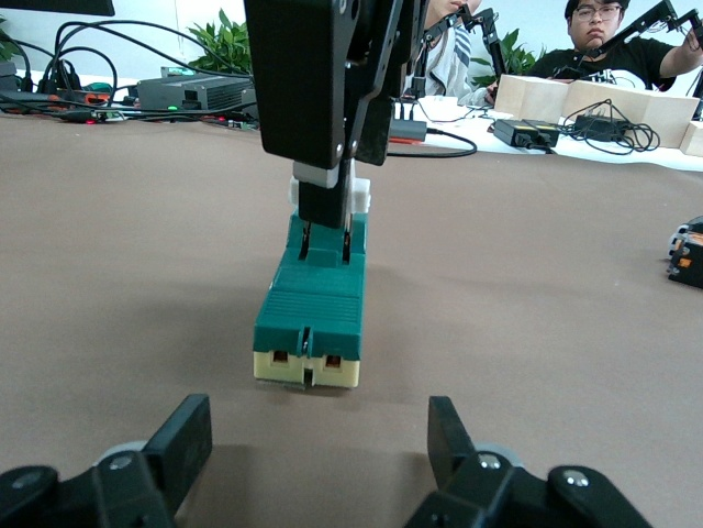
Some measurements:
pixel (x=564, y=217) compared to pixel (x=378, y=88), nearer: pixel (x=378, y=88)
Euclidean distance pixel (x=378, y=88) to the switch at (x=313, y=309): 4 in
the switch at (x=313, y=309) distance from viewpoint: 7 in
